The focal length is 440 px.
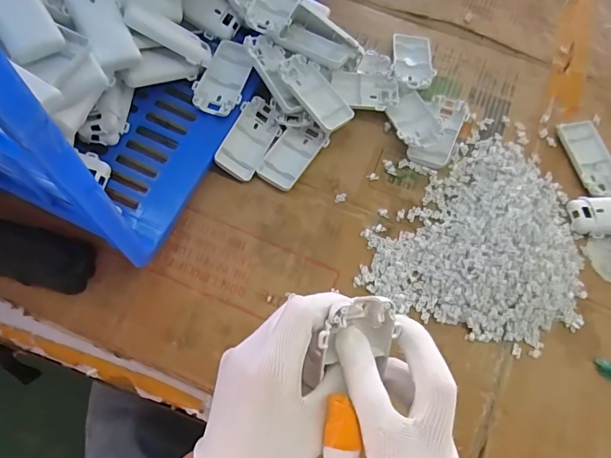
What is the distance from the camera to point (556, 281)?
1.489 ft

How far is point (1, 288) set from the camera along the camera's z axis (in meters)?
0.413

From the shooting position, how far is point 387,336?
0.278m

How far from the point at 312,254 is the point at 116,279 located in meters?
0.198

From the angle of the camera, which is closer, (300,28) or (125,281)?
(125,281)

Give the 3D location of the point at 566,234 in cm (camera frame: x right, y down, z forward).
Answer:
(28.4, 0.6, 48.6)

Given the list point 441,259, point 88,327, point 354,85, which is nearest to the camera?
point 88,327

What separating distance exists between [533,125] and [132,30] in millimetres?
460

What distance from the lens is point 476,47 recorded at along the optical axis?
1.877 feet

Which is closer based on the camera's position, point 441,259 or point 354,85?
point 441,259

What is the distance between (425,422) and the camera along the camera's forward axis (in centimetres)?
24.3

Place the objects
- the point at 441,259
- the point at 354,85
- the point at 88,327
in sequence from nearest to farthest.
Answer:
1. the point at 88,327
2. the point at 441,259
3. the point at 354,85

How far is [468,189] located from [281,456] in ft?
1.165

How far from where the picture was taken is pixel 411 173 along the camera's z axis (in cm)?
49.8

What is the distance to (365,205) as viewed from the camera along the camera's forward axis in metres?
0.481

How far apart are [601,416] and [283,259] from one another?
34.1 cm

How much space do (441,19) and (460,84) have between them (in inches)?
4.25

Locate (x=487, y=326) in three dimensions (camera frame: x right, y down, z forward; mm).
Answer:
(180, 97, 440)

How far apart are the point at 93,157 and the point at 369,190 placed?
0.288 meters

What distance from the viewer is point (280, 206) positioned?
18.67 inches

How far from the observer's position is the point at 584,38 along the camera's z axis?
0.598 meters

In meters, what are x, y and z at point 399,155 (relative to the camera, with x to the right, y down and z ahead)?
(0.107, -0.084, 0.503)

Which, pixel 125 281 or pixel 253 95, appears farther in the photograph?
pixel 253 95
